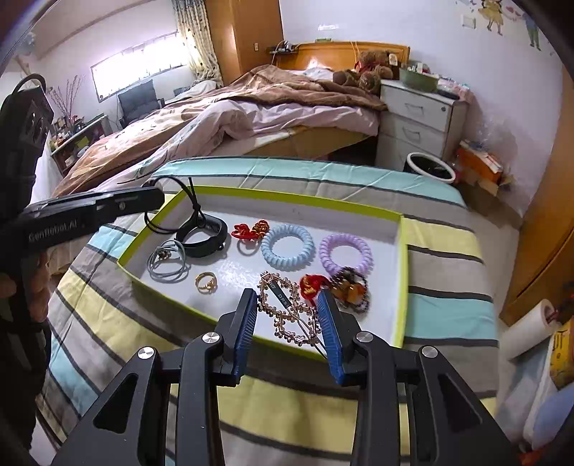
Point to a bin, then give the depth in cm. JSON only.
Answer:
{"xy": [429, 169], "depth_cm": 84.9}

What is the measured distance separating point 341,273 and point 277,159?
0.256 meters

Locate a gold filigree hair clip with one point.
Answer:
[287, 311]

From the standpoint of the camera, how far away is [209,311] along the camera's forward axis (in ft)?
0.611

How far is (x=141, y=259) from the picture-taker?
22.9cm

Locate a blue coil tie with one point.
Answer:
[287,246]

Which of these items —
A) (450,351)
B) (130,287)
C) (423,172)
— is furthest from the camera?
(423,172)

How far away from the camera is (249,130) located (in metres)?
0.760

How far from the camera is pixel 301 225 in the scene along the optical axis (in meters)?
0.250

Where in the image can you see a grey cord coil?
(167,260)

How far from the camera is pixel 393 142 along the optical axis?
39.45 inches

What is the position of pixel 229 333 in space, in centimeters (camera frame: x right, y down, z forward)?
(-2.3, 3.8, 8.3)

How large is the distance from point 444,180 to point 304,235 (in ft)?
2.729

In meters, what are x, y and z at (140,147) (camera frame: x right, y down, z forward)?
(-0.570, -0.368, 0.679)

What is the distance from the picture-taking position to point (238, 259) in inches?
8.82

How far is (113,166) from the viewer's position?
60.4 centimetres

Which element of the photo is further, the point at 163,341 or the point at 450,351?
the point at 163,341

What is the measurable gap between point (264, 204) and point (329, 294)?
17.3 cm

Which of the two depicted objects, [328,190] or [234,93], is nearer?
[328,190]

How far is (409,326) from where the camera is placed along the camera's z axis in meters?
0.156

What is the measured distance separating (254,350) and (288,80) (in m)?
1.753

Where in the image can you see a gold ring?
[206,282]

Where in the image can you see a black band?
(203, 235)
